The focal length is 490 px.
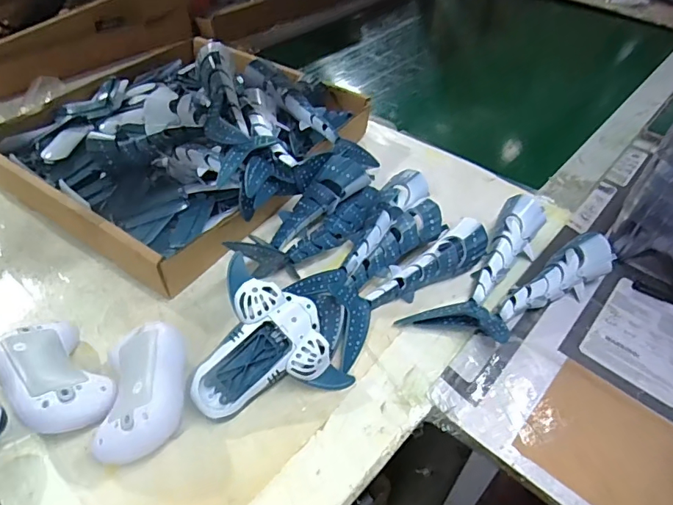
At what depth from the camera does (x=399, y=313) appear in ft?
1.607

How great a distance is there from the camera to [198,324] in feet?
1.559

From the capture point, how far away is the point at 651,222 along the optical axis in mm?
501

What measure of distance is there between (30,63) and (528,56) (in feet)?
3.997

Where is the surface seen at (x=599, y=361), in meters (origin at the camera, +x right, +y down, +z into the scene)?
(0.250, 0.104, 0.462)

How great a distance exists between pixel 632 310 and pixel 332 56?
0.713 meters

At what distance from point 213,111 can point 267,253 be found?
18.1 centimetres

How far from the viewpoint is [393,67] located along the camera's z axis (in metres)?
0.896

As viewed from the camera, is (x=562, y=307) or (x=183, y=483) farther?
(x=562, y=307)

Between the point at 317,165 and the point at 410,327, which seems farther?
the point at 317,165

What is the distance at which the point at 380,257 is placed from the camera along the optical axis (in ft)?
1.616

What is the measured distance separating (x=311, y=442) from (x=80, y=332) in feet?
0.820

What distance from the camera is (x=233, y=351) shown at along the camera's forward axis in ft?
1.311

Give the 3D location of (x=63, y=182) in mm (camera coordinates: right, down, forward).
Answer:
(-311, -80, 555)

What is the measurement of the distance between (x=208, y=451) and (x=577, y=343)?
354 millimetres

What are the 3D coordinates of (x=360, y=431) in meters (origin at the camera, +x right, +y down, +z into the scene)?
(0.019, 0.146, 0.396)

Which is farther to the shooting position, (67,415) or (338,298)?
(338,298)

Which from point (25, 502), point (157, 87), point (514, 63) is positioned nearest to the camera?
point (25, 502)

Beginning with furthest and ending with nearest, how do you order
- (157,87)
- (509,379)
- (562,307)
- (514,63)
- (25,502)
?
1. (514,63)
2. (157,87)
3. (562,307)
4. (509,379)
5. (25,502)

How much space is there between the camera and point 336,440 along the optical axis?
1.286 feet

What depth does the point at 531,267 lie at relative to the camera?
522mm

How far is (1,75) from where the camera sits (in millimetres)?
730

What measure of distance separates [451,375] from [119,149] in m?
0.436
